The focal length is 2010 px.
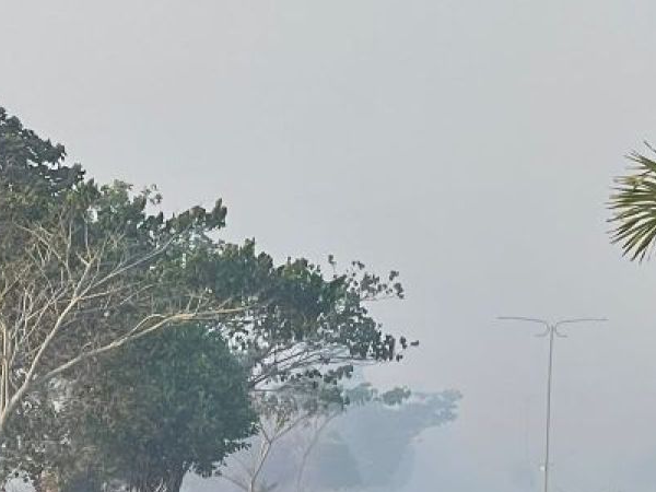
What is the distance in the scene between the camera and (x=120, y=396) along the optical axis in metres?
47.7

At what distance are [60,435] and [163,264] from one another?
185 inches

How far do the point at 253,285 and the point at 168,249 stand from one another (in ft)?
10.8

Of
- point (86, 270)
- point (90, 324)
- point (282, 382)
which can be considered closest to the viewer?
point (86, 270)

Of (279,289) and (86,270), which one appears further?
(279,289)

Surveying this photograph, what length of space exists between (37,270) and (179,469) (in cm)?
1403

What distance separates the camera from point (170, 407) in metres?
50.2

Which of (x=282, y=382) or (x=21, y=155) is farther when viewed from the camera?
(x=282, y=382)

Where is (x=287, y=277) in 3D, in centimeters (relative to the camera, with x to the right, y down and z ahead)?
(-110, 83, 5414)

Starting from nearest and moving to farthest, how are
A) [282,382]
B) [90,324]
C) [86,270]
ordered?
[86,270] → [90,324] → [282,382]

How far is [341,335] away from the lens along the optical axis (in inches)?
2354

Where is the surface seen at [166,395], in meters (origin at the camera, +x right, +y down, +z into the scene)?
(-3.94, 3.65, 49.72)

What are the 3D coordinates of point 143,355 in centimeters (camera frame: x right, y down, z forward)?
(-437, 261, 4823)

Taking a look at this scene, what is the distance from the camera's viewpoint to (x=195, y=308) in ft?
162

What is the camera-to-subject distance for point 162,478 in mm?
53149

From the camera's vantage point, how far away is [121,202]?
5043 cm

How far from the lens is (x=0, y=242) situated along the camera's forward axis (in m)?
42.0

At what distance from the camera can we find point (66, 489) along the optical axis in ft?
161

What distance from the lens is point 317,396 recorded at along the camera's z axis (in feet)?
227

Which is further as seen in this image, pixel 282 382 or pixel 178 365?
pixel 282 382

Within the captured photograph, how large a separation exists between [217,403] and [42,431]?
20.9ft

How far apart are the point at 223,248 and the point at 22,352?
43.1ft

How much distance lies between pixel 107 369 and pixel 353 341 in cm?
1317
